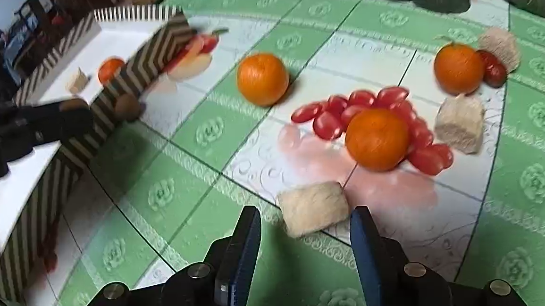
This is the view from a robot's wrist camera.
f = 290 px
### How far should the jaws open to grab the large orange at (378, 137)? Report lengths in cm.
~3.1cm.

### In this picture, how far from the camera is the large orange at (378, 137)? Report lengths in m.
~0.131m.

